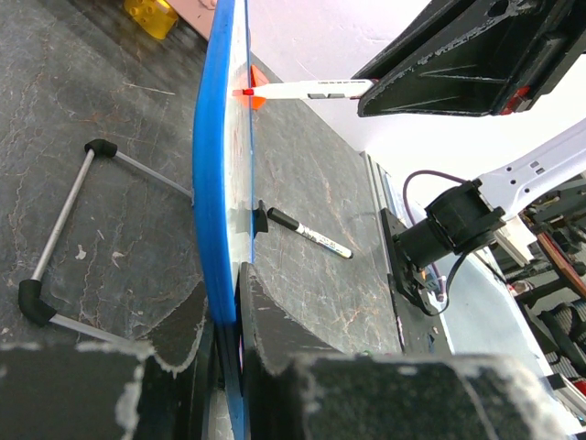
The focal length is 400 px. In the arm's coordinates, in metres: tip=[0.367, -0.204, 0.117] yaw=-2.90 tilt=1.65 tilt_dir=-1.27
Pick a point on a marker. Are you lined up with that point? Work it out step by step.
Marker: pixel (276, 214)
Where the gripper would land if lowered straight down: (109, 375)
Offset right in the image ≈ 0.141 m
Offset up in the image ≈ 0.213 m
Image right, in the arm's axes = (cos(yaw), sin(yaw)) = (cos(-2.90), sin(-2.90)) = (-0.971, -0.239)
Image up, in the arm's axes = (-sin(yaw), cos(yaw)) = (0.239, -0.971)
Move = offset right · image right + offset up · image up = 0.141 · (-0.971, -0.239) + 0.213 · (0.239, -0.971) = (-0.086, -0.241) m
New position = tip + move = (0.367, -0.204) + (-0.086, -0.241) = (0.281, -0.445) m
Length of the move = √((-0.086)² + (-0.241)²) = 0.256 m
Lined up (within 0.02 m)? 0.256 ≥ 0.02, so no
